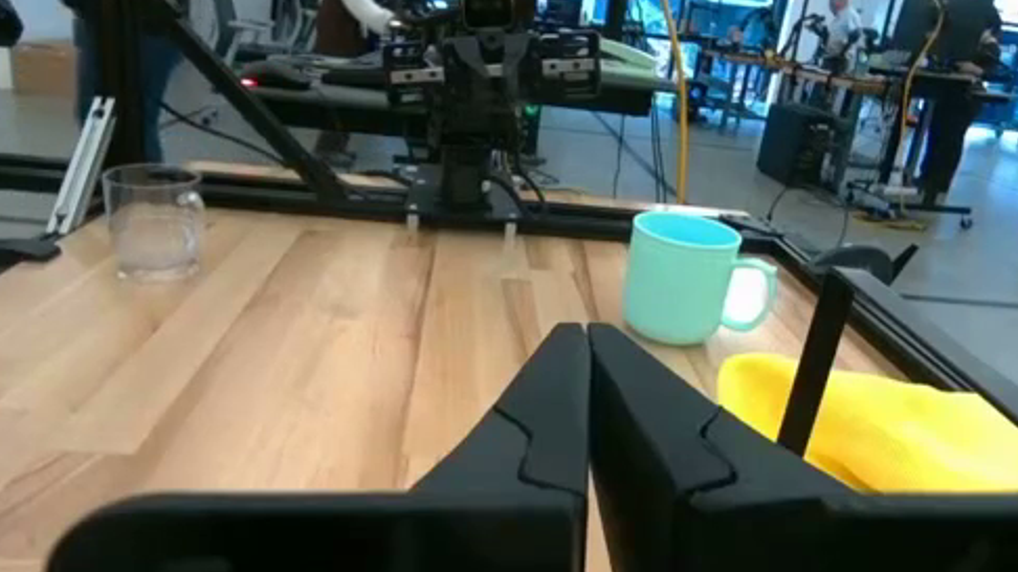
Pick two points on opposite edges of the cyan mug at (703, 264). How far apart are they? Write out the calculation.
Actual size ~ 10.6 cm
Endpoints: (693, 342), (709, 218)
Size in the image = sqrt((709 - 693)**2 + (342 - 218)**2) = 125 px
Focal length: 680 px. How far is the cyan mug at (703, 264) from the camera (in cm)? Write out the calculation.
Depth = focal length * actual size / size in the image = 680 * 10.6 / 125 = 57.7 cm
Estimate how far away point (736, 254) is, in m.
0.540
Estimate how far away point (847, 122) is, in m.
4.149
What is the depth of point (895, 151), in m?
4.165
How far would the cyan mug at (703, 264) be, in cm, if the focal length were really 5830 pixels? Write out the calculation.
Depth = focal length * actual size / size in the image = 5830 * 10.6 / 125 = 494.4 cm
